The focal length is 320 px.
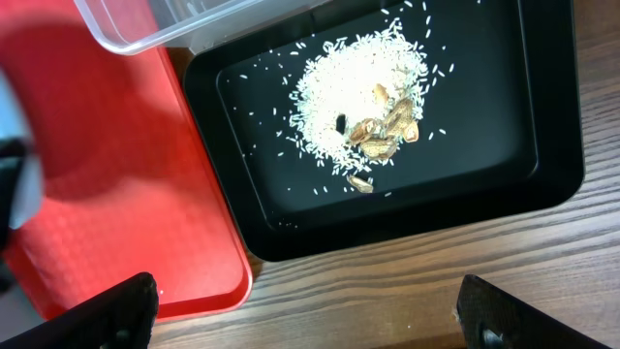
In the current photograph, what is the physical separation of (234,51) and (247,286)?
22.6 cm

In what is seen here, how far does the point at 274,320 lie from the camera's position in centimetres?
35.4

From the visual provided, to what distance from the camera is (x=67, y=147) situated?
32.5cm

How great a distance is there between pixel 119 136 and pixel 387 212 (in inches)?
10.69

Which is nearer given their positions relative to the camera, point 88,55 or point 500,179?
point 500,179

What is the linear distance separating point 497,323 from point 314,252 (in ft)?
0.709

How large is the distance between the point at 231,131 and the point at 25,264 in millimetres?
325

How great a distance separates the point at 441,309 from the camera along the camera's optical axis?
317 mm

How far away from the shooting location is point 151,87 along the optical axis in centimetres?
29.1

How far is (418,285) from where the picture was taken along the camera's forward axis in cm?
31.3

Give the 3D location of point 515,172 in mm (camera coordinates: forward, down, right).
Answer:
(265, -2, 177)

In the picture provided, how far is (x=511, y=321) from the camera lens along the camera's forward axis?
71 millimetres

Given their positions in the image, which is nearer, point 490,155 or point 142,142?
point 490,155

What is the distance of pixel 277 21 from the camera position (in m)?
0.234

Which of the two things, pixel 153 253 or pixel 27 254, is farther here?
pixel 27 254

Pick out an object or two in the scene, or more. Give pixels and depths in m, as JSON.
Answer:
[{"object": "black tray", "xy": [542, 174], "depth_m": 0.255}]

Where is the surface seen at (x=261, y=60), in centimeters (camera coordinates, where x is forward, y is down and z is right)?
(26.8, -9.7, -3.9)

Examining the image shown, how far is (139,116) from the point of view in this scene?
30.1cm
